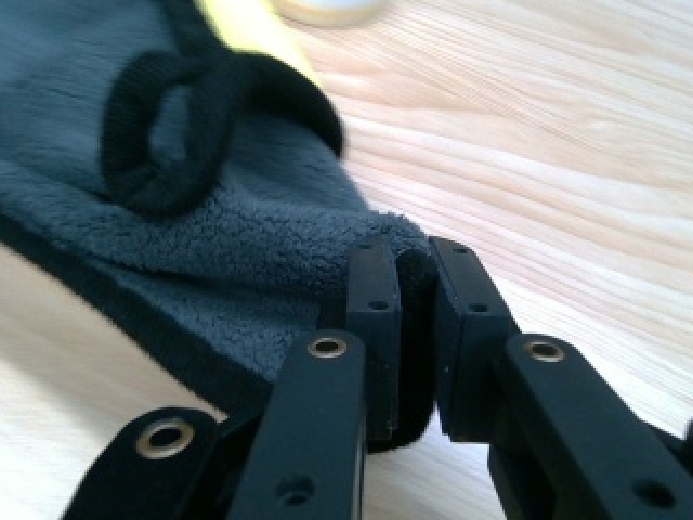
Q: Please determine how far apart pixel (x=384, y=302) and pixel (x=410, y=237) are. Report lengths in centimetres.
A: 3.7 cm
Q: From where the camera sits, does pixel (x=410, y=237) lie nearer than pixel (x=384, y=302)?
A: no
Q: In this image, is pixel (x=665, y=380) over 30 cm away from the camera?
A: no
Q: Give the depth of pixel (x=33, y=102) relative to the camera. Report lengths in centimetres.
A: 15.9 cm
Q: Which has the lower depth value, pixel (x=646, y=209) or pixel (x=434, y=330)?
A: pixel (x=434, y=330)
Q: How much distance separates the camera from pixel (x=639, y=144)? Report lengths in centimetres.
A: 20.4 cm
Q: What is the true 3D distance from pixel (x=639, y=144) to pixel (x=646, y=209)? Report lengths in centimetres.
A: 4.0 cm
